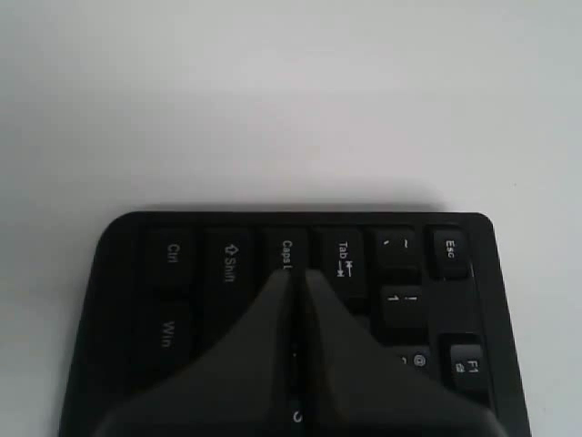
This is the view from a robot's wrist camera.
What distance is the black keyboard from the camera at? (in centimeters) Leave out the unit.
14.3
